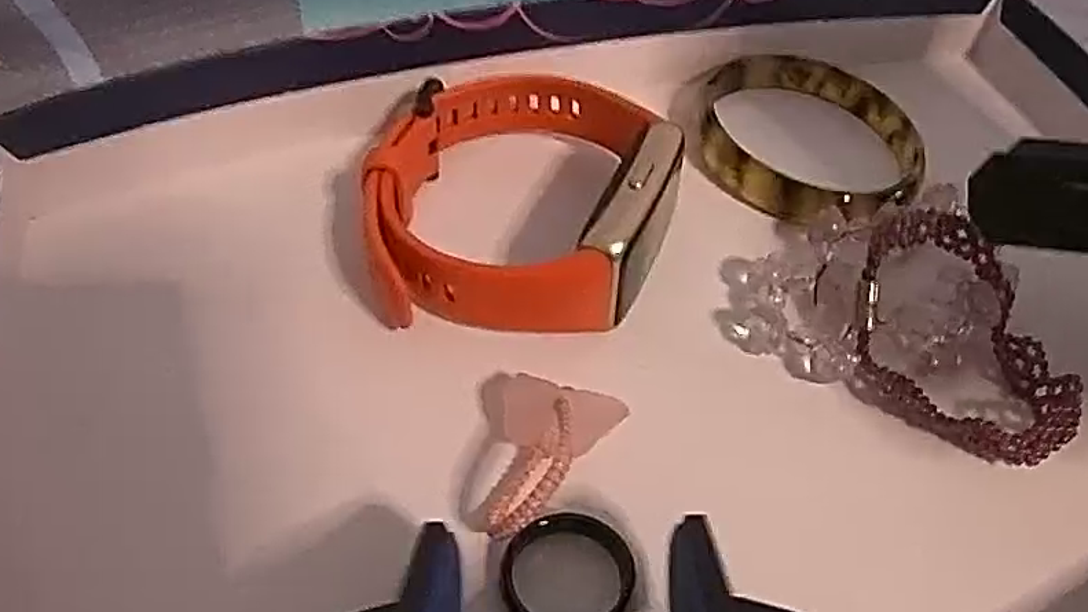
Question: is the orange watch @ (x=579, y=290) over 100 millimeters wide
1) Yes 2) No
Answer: 2

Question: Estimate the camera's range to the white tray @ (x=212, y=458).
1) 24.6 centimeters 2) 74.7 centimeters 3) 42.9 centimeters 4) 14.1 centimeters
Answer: 4

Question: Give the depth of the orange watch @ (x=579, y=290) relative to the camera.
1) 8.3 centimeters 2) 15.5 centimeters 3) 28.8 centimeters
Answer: 2

